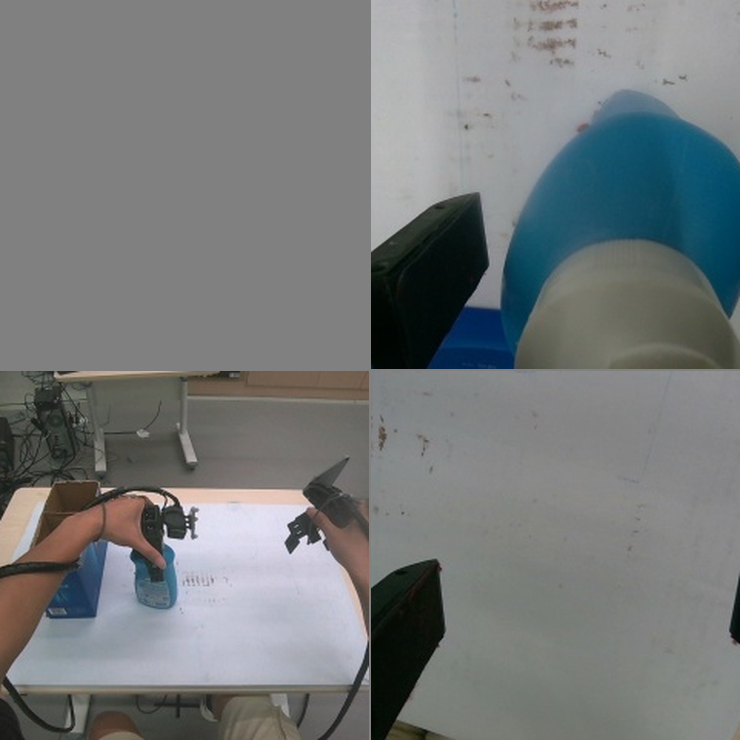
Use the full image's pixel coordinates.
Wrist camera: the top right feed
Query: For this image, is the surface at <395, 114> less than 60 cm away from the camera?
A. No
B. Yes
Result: B. Yes
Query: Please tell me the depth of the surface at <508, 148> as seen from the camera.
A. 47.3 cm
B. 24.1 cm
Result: B. 24.1 cm
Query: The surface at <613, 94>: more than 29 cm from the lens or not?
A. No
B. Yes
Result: A. No
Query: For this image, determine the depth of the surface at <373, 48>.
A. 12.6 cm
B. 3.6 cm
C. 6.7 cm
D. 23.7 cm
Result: D. 23.7 cm
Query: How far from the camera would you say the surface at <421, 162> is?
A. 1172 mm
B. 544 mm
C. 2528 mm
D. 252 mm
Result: D. 252 mm
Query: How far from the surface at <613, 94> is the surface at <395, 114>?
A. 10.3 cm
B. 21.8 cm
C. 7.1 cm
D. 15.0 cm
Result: D. 15.0 cm
